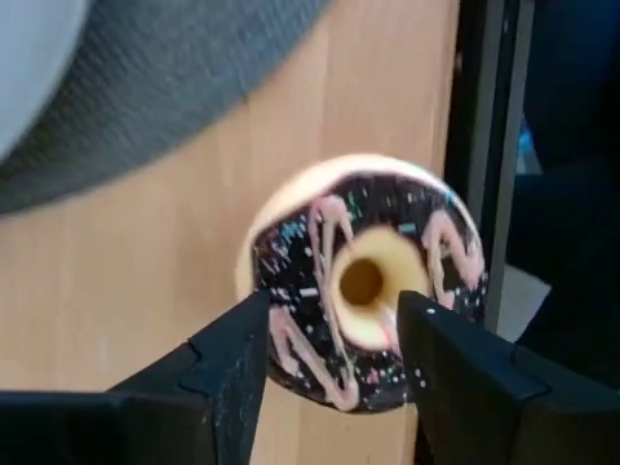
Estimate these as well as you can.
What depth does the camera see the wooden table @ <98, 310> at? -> 13.2 cm
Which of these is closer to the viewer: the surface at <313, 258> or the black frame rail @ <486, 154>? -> the surface at <313, 258>
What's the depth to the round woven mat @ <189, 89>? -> 13.1 cm
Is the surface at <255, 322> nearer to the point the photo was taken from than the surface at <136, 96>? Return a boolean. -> true
